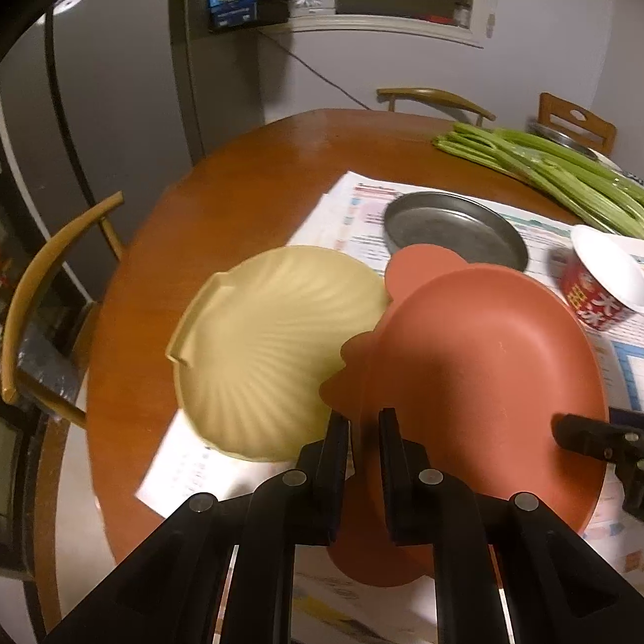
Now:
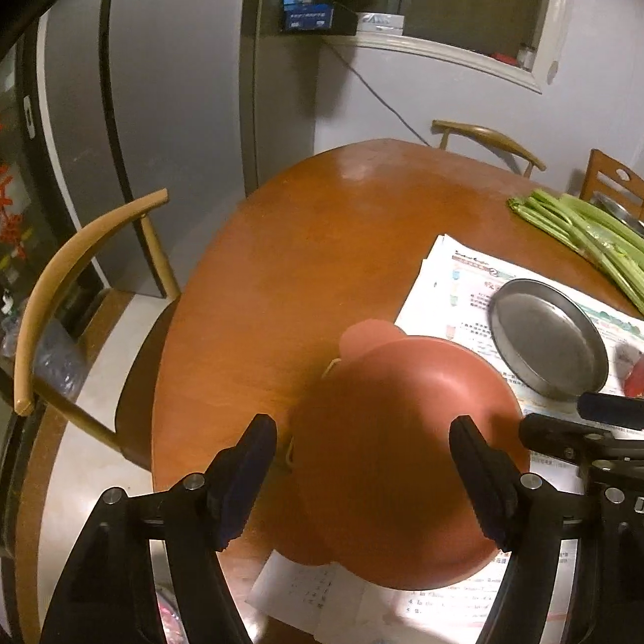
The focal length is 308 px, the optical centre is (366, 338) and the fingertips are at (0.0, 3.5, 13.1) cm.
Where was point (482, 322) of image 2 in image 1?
[377, 234]
